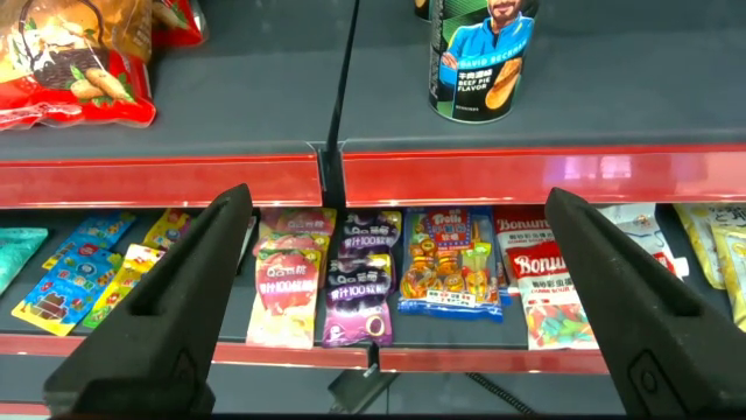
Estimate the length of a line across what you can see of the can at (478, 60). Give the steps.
Physical size ≈ 5.9 cm
Edges: (431, 60), (524, 61)
Size in pixels = √((524 − 431)² + (61 − 60)²) = 93 px
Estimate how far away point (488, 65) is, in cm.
23.4
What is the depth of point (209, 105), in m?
0.324
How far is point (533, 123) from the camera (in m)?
0.271
